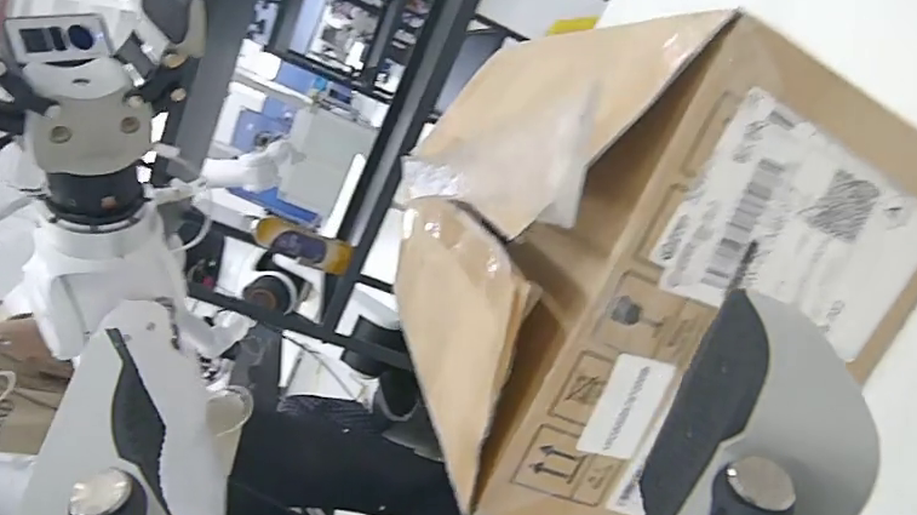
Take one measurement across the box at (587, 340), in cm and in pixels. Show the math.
Actual size: about 24.2 cm
Endpoints: (467, 511), (794, 46)
Size in the image = sqrt((794 - 467)^2 + (511 - 46)^2) = 568 px
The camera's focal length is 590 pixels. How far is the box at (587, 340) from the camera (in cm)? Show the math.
Depth = focal length * actual size / size in the image = 590 * 24.2 / 568 = 25.1 cm
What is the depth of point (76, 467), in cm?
8.5
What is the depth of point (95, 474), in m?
0.08
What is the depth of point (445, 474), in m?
1.21
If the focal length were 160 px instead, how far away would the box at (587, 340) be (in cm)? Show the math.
Depth = focal length * actual size / size in the image = 160 * 24.2 / 568 = 6.8 cm
